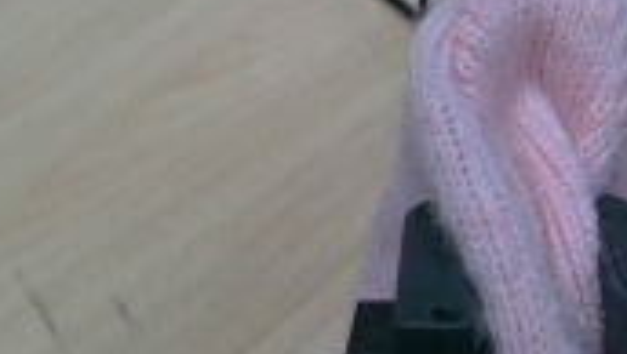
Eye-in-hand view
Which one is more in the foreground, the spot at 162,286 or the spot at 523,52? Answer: The spot at 523,52
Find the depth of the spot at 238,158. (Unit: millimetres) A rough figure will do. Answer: 286mm
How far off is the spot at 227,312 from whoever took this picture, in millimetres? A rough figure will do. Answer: 256mm
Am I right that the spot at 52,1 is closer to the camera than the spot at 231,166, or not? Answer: No
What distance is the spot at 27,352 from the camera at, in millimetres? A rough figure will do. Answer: 265mm
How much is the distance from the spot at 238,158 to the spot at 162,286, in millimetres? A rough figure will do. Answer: 52mm
